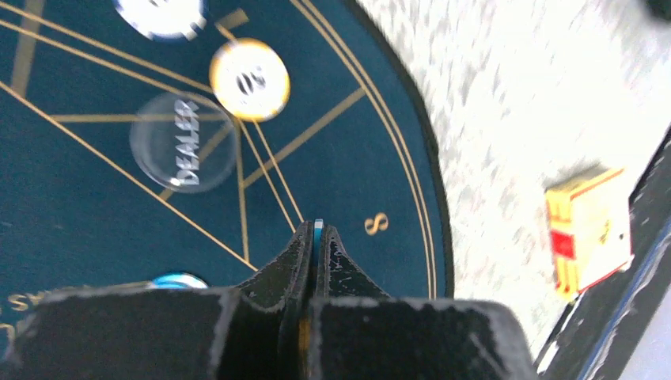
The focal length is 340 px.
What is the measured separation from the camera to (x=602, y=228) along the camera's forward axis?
0.280m

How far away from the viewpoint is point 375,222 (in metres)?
0.225

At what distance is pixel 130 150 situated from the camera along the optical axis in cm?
17.1

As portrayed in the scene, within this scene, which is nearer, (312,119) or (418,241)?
(312,119)

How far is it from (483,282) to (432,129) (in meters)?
0.135

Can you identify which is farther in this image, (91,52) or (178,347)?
(91,52)

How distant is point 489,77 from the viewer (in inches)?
9.50

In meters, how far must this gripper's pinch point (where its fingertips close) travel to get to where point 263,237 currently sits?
0.065

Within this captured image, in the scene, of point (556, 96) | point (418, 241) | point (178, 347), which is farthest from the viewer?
point (556, 96)

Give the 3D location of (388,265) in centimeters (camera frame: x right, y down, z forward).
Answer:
(3.7, 5.0, 23.5)

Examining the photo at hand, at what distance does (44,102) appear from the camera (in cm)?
15.6

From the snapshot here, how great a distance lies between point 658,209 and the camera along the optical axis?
0.335 metres

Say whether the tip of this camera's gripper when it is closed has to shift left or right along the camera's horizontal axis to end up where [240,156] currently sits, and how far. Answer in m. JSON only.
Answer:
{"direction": "left", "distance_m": 0.046}

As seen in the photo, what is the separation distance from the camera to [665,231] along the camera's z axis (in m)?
0.342

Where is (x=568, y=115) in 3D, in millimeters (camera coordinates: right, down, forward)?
(189, -62, 273)

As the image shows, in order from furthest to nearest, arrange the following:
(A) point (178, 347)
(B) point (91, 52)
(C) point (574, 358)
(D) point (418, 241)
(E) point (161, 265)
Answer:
(C) point (574, 358)
(D) point (418, 241)
(E) point (161, 265)
(B) point (91, 52)
(A) point (178, 347)

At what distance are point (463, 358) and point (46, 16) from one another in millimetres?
206

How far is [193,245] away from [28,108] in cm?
9.8

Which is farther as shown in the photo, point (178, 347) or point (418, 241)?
point (418, 241)

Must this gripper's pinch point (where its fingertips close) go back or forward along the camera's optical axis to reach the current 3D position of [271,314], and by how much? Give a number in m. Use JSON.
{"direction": "back", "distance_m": 0.108}

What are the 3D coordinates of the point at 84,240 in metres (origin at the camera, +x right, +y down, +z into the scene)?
(-0.127, 0.024, 0.171)

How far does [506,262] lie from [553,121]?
11.9 cm

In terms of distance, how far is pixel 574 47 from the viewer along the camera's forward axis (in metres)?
0.263

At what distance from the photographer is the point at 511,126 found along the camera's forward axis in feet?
0.839

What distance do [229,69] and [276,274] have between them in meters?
0.129

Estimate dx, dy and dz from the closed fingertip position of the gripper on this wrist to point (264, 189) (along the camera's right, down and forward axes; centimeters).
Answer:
(-3.4, -1.9, 4.8)

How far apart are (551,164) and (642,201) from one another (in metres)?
0.134
